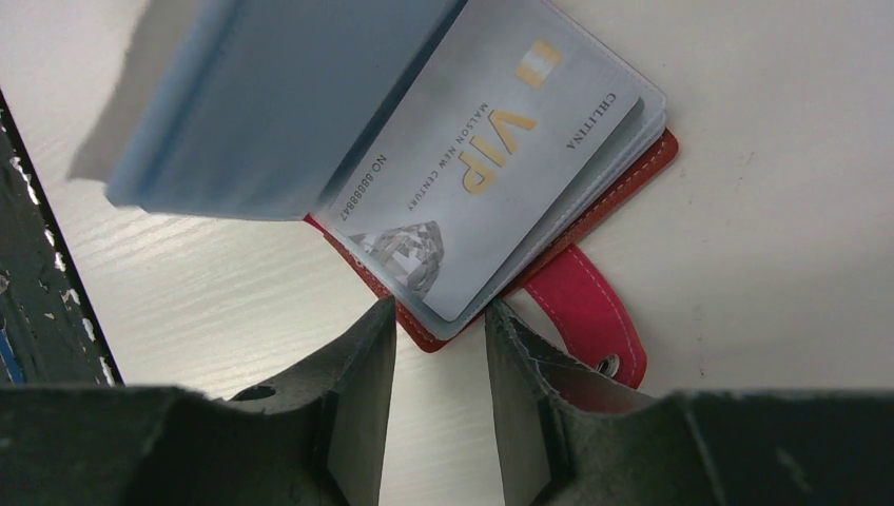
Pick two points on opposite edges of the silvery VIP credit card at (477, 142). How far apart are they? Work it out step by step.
Physical size ≈ 9.2 cm
Opposite edges: (372, 267), (574, 28)
Apparent size = √((574 − 372)² + (267 − 28)²) = 313 px
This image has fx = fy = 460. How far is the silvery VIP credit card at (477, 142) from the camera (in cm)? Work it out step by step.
Depth = focal length × physical size ÷ apparent size = 460 × 9.2 ÷ 313 = 13.5 cm
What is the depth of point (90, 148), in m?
0.20
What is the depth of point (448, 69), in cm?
13.5
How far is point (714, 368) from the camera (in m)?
0.14
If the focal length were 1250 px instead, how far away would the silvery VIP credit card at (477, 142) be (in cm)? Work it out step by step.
Depth = focal length × physical size ÷ apparent size = 1250 × 9.2 ÷ 313 = 36.7 cm
